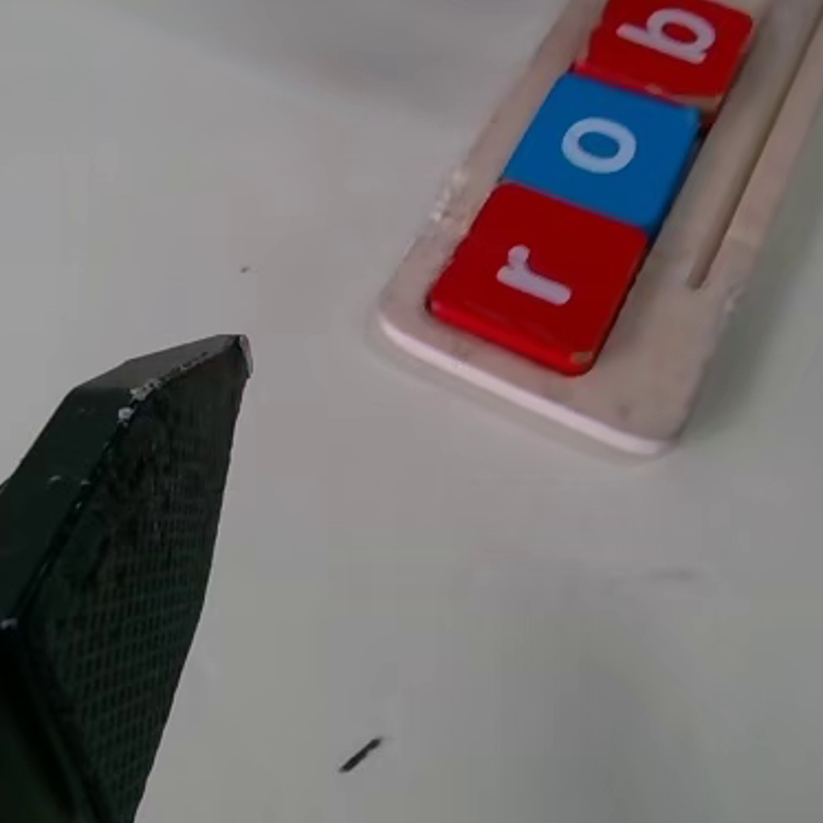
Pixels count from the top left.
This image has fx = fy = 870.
Query: If you cropped rows off the bottom of the photo one at a time, which of the red block at column 540, row 276 or the blue block at column 608, row 150 would disappear first?
Result: the red block
Query: Were the photo printed and hung upside down on a wall, which of the blue block at column 608, row 150 or the red block at column 540, row 276 would be seen nearer the ceiling?
Result: the red block
